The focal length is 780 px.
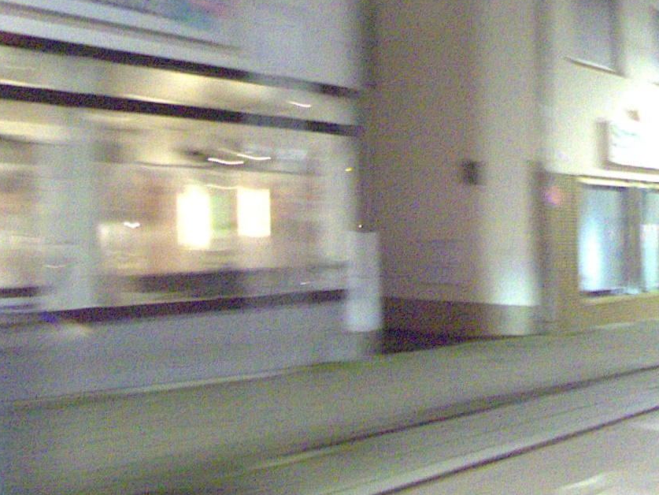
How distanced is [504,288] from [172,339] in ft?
20.8

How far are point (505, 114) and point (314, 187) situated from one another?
410 centimetres

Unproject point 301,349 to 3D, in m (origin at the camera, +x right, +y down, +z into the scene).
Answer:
(-0.31, 1.10, 8.78)

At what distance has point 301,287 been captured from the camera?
29.3 ft

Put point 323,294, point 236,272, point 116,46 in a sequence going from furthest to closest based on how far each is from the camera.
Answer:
1. point 236,272
2. point 323,294
3. point 116,46

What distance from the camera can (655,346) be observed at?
10273 millimetres

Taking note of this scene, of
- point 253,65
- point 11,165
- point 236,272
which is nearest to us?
point 11,165

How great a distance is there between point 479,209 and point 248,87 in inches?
202

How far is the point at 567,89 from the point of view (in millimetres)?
12556

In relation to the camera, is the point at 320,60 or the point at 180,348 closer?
the point at 180,348

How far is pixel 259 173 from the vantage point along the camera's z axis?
8657 millimetres

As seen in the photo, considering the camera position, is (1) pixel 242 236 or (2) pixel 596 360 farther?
(2) pixel 596 360

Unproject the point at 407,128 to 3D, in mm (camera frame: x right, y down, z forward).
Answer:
(1361, -1999, 13676)

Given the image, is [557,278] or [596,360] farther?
[557,278]

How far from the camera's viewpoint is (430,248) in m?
13.4

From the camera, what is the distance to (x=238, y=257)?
8.46 meters

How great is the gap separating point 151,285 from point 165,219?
9.73ft

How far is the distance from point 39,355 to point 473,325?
25.3 ft

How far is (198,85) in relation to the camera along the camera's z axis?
874 cm

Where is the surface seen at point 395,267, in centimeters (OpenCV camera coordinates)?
(118, 35, 1403)

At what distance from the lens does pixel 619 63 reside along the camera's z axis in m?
13.9

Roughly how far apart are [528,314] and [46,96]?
793cm

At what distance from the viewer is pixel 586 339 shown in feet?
35.9
